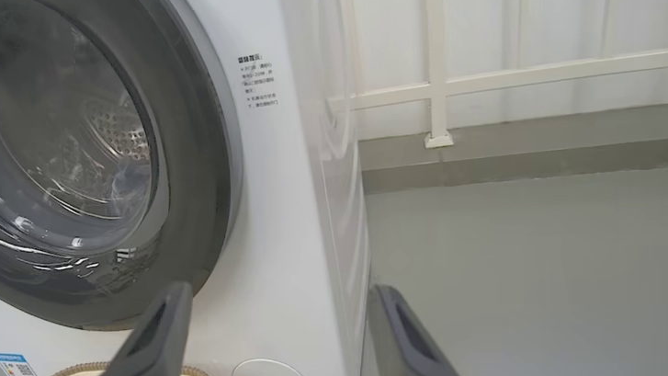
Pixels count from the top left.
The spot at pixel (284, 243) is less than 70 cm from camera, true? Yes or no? yes
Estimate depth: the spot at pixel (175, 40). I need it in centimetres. 34.2 cm
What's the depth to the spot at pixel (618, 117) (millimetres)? 1196 mm
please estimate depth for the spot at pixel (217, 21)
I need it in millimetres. 373 mm
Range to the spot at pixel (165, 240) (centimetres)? 43.3 cm
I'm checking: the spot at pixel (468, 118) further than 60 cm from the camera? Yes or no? yes
